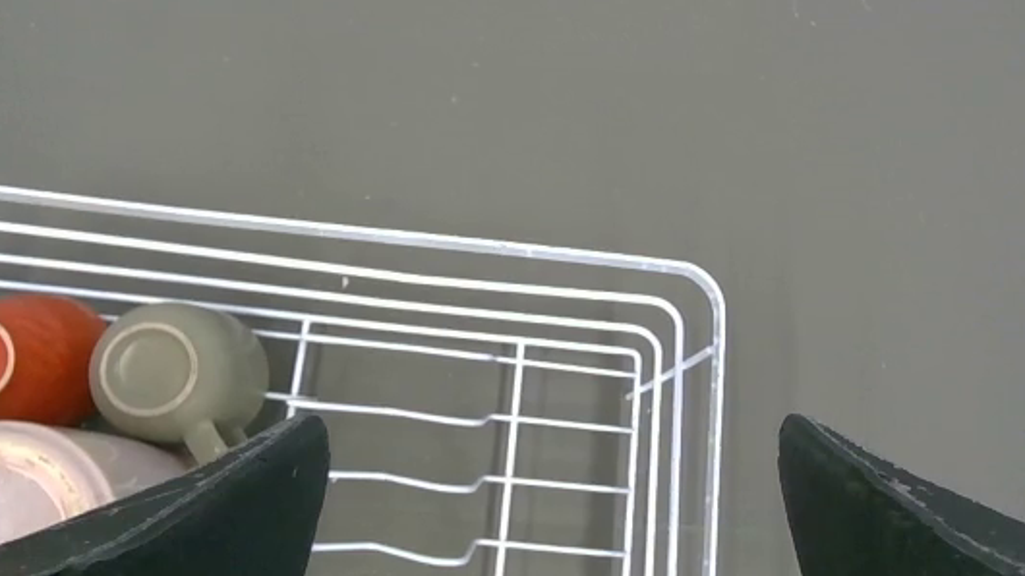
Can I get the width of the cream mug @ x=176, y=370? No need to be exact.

0.07 m

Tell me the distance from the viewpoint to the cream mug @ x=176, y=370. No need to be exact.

0.32 m

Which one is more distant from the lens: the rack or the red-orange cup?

the rack

